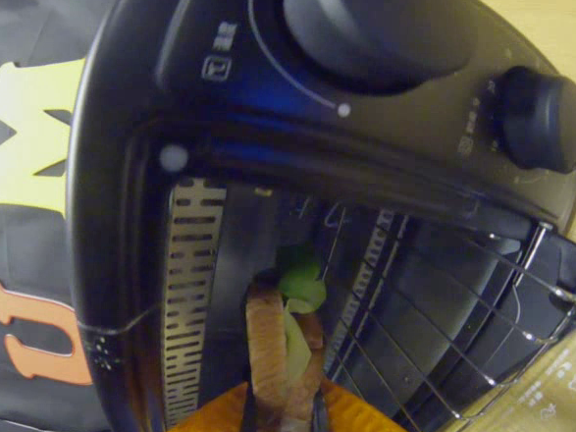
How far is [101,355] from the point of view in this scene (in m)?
0.058

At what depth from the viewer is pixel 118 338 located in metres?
0.058

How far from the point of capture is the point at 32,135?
0.420 meters

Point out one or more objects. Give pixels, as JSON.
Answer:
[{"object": "black toaster oven", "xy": [156, 127]}, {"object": "sandwich", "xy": [270, 348]}, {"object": "wire rack", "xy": [460, 323]}]

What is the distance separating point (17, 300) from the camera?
18.50 inches

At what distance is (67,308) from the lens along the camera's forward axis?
1.598 feet

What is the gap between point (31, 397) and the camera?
0.512 metres

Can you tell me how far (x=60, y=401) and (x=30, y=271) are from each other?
1.386ft

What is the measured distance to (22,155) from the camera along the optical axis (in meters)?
0.424

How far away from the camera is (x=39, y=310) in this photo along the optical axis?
18.93 inches

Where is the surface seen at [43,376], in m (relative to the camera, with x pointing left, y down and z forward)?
(0.596, 0.408, 0.511)

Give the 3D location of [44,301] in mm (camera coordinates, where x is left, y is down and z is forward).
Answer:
(481, 169, 479)
